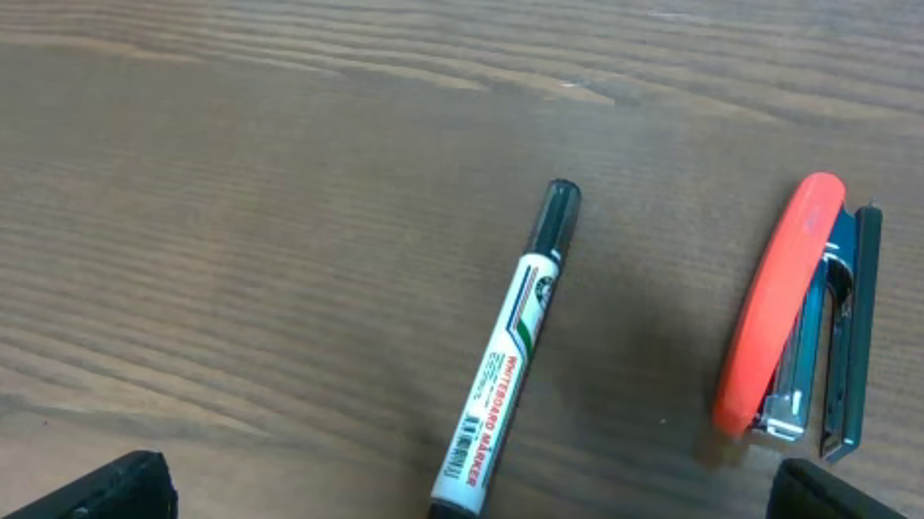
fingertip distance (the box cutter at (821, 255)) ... 6.9 inches
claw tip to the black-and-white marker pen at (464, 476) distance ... 3.9 inches
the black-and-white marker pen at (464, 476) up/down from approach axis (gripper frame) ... down 2.7 inches
